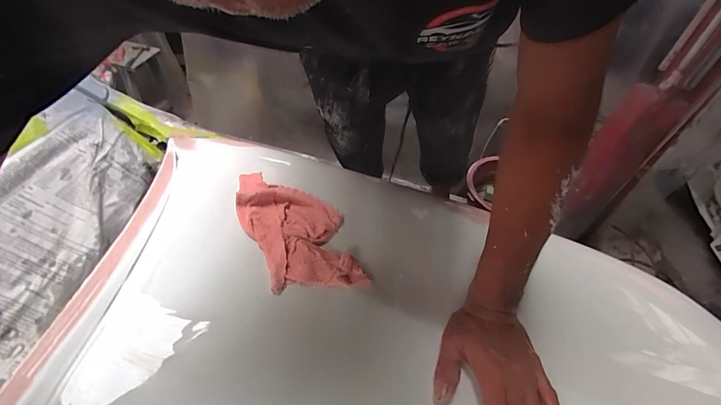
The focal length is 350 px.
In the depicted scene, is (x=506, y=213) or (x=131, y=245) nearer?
(x=506, y=213)

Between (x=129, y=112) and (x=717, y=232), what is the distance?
2.71 metres

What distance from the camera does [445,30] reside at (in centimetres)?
30.3

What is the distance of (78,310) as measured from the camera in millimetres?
378

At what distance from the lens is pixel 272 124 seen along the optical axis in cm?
211.9

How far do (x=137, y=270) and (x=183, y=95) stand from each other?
230.5cm

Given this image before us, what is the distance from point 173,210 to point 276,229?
0.497ft

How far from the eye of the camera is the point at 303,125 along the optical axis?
2.17m

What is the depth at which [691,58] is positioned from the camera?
1332mm

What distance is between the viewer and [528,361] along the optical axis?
1.232 feet

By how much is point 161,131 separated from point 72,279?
270mm

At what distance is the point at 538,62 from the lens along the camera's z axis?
0.974ft

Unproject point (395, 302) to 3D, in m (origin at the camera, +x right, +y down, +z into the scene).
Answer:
(0.046, 0.132, 0.462)

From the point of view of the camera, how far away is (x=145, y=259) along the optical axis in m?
0.43

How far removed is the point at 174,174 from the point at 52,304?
21.9cm

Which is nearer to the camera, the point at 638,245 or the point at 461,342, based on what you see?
the point at 461,342

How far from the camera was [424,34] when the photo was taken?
12.16 inches

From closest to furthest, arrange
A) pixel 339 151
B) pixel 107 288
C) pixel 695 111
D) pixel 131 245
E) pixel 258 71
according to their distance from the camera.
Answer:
pixel 107 288
pixel 131 245
pixel 339 151
pixel 695 111
pixel 258 71

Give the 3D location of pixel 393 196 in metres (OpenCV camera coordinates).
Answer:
(0.056, -0.011, 0.593)

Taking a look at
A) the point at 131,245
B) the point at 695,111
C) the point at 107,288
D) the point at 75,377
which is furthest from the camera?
the point at 695,111

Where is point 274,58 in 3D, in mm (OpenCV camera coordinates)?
(-502, -843, 2059)

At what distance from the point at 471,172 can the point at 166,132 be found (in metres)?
0.84

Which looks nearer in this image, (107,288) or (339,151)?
(107,288)
